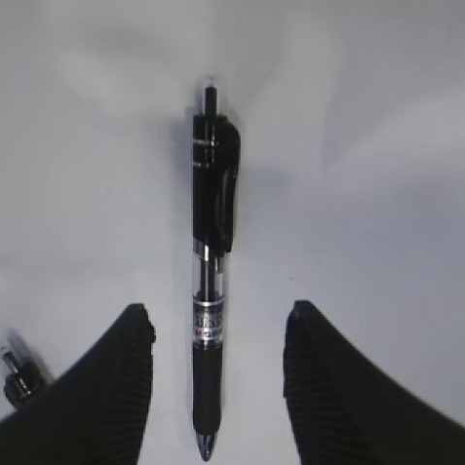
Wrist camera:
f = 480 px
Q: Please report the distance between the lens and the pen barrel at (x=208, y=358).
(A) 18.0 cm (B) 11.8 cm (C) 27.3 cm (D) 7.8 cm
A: A
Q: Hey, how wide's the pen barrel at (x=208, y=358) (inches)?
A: 0.4 in
